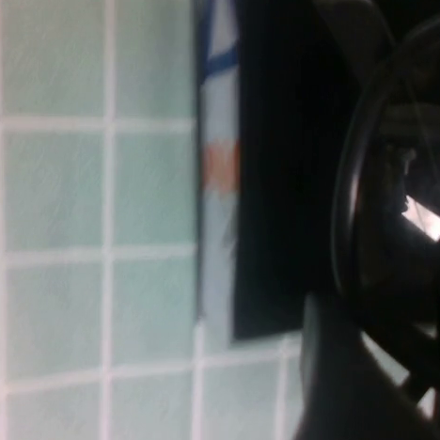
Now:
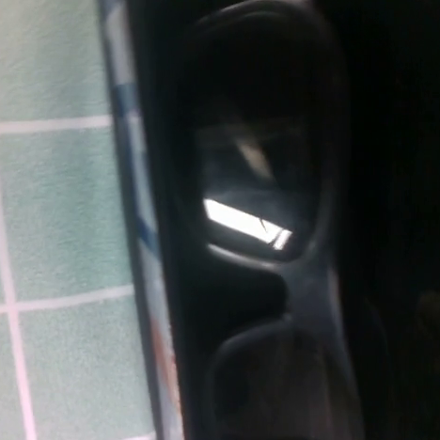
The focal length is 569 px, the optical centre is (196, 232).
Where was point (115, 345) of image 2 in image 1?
[166, 180]
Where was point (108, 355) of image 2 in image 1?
[161, 187]
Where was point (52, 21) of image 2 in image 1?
out of view
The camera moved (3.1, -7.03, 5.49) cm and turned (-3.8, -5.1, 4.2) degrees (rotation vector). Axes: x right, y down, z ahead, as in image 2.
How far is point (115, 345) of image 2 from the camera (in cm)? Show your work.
Same point in image 1: (166, 180)
Lens distortion: small
Without the rotation = (166, 180) rotated by (3.8, 5.1, -4.2) degrees = (211, 142)
Disparity in y = 142 - 345 = -203 px
Pixels from centre = 142 - 232 = -90 px
Depth = (focal length * move down - pixels from centre * move ahead) / disparity = (569 * (-7.03) - (-90) * 5.49) / (-203) = (-4000.07 - (-494.1)) / (-203) = -3505.97 / (-203) = 17.3 cm
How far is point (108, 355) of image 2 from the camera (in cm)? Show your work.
Same point in image 1: (161, 187)
Lens distortion: small
Without the rotation = (161, 187) rotated by (3.8, 5.1, -4.2) degrees = (207, 150)
Disparity in y = 150 - 355 = -205 px
Pixels from centre = 150 - 232 = -82 px
Depth = (focal length * move down - pixels from centre * move ahead) / disparity = (569 * (-7.03) - (-82) * 5.49) / (-205) = (-4000.07 - (-450.18)) / (-205) = -3549.89 / (-205) = 17.3 cm
